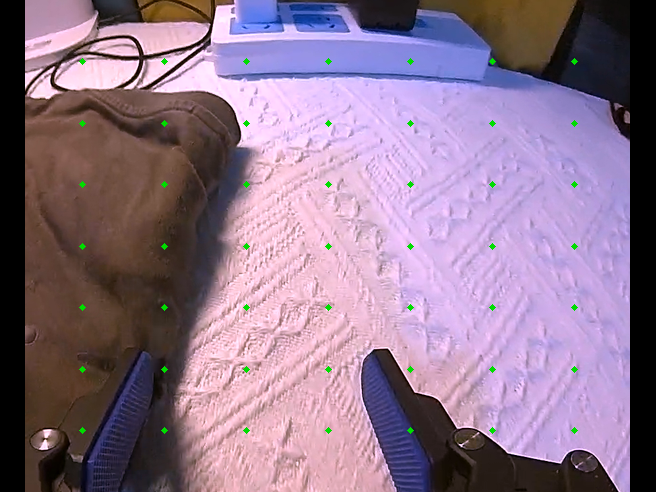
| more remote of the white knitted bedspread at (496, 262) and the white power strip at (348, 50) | white power strip |
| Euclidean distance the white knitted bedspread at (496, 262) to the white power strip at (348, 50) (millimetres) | 157 |
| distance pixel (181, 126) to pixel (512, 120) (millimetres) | 196 |
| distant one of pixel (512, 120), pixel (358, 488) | pixel (512, 120) |
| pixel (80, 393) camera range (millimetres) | 104 |
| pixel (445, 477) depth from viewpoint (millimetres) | 71 |
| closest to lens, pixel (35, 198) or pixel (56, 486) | pixel (56, 486) |
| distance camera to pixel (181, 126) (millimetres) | 166 |
